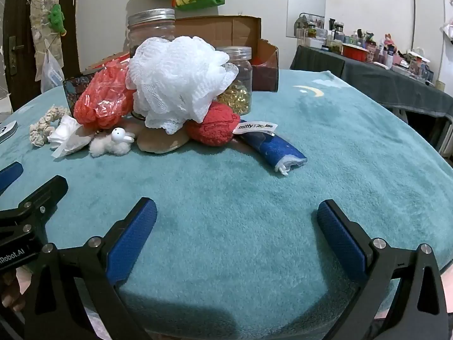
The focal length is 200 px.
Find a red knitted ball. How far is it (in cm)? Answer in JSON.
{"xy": [212, 127], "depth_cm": 15.2}
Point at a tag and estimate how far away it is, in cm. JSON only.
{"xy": [255, 127], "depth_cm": 15.1}
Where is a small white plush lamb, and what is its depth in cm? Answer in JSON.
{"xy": [114, 143], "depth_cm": 14.9}
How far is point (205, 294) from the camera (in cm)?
6.7
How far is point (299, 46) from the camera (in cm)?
121.0
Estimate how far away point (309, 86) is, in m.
0.366
